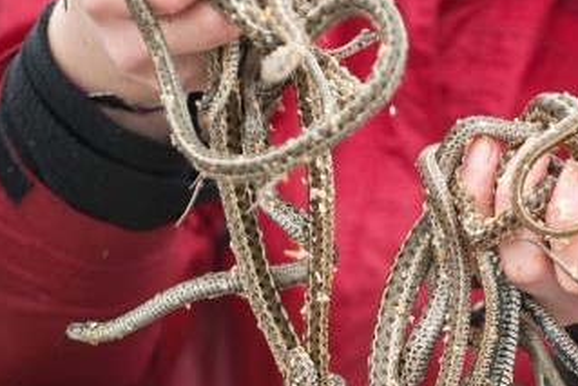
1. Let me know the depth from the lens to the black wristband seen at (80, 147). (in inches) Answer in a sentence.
The depth of the black wristband seen at (80, 147) is 31.6 in.
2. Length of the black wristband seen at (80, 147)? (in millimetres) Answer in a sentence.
From one end to the other, the black wristband seen at (80, 147) is roughly 85 mm.
